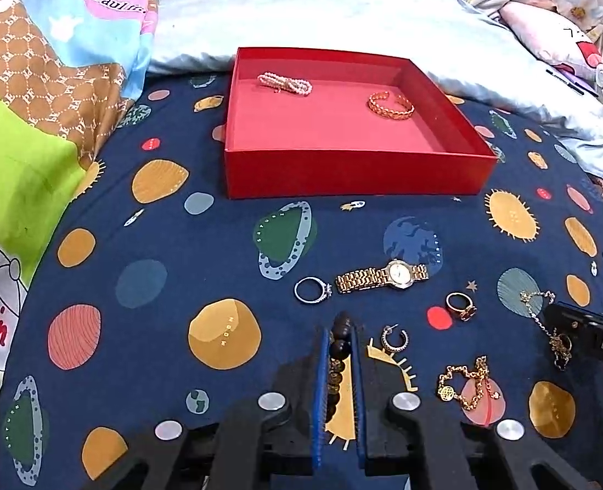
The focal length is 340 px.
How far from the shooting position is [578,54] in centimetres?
69.4

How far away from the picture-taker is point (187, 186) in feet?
0.904

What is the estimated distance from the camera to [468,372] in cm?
19.1

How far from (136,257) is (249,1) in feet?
2.115

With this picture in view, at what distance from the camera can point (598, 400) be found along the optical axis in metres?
0.170

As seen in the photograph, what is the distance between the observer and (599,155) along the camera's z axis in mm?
491

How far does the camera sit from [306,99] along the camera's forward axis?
384mm

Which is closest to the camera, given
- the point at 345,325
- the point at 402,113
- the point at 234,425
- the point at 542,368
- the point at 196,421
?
the point at 234,425

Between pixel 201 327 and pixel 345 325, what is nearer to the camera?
pixel 345 325

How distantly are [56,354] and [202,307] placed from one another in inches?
4.41

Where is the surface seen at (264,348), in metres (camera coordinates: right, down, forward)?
(-0.023, 0.062, 0.196)

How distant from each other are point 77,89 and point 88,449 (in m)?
0.351

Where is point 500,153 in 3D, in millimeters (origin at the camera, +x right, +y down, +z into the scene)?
(251, -120, 367)

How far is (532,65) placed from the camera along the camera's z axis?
0.673 meters

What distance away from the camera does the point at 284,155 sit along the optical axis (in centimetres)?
23.9

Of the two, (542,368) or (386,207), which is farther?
(386,207)

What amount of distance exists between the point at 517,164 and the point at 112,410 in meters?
0.477

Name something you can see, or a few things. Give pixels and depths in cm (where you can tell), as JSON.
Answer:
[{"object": "hoop earring", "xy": [394, 338]}, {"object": "silver ring", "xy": [311, 289]}, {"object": "red-stone ring", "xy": [461, 307]}, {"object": "gold link bracelet", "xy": [389, 103]}, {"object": "dark bead bracelet", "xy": [343, 322]}, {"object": "gold watch", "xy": [383, 276], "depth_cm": 23.2}]
